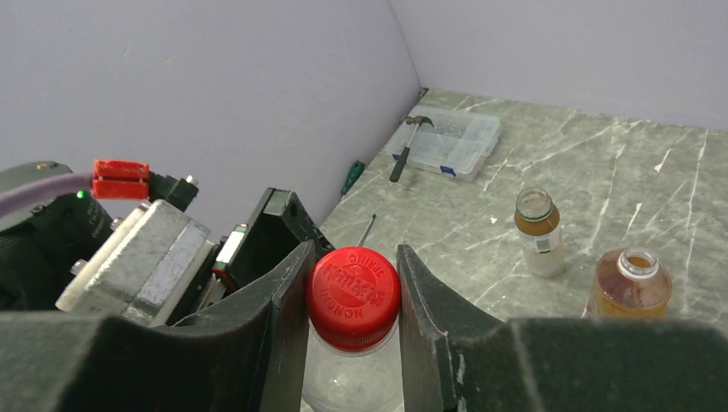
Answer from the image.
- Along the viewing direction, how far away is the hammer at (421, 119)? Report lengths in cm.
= 76.9
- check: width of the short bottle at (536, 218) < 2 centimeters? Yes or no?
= no
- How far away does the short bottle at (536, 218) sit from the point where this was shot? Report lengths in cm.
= 43.5
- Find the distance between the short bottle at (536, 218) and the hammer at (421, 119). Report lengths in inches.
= 15.6
